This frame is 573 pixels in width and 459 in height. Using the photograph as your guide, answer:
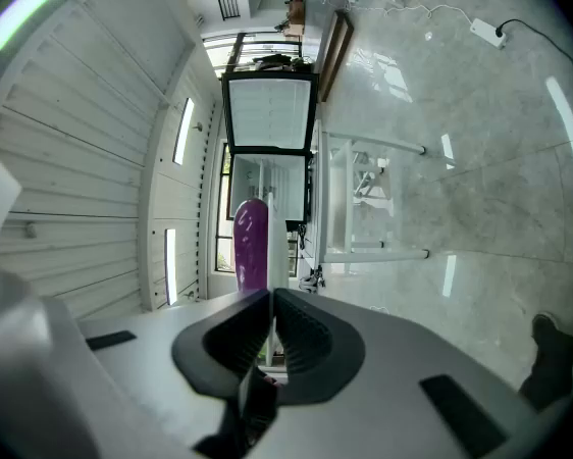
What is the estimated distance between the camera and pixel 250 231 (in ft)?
0.47

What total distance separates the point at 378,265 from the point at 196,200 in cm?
377.8

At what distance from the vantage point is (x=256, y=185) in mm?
1055

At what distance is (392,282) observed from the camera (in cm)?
116.9

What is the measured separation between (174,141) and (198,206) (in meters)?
1.68

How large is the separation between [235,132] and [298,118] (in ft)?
1.13

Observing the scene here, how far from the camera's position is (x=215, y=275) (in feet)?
11.68

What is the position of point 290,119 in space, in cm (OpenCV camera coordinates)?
(2.5, -55.4, 67.3)

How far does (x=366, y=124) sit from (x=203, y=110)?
145.21 inches

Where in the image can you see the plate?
(269,249)

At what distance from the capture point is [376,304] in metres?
1.33

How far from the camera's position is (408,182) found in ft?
3.29

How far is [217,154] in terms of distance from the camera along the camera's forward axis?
3443 mm

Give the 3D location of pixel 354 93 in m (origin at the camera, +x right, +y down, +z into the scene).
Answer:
(0.973, -1.847, 1.586)

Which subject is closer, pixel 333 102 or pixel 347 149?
pixel 347 149

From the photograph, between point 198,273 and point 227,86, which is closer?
point 227,86

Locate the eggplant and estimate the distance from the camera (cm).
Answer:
(250, 245), 14.3 cm

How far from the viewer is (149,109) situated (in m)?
1.38
